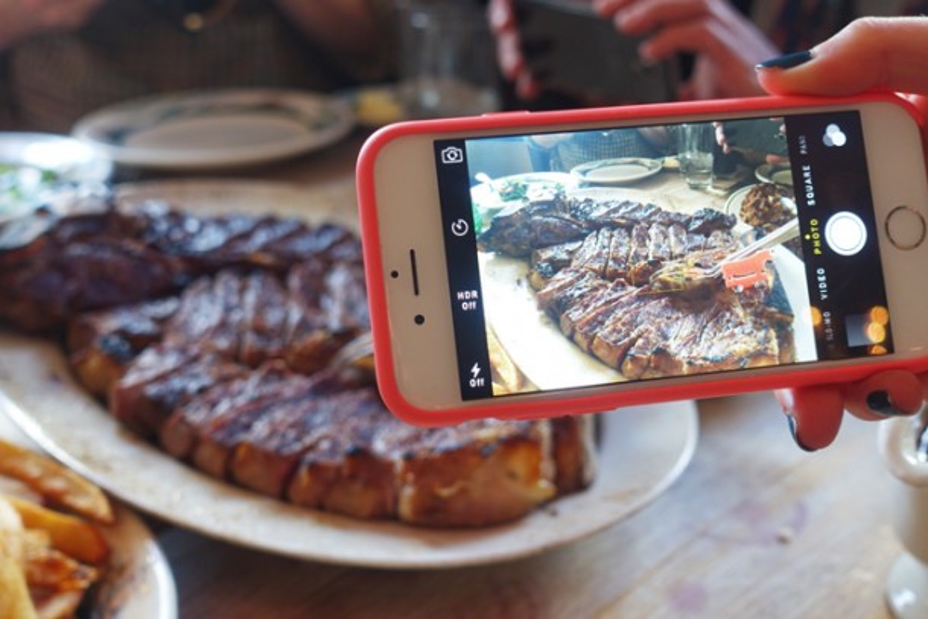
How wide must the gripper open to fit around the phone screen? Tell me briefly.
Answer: Close to 2.4 in.
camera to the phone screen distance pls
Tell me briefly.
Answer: I'd say 13.6 in.
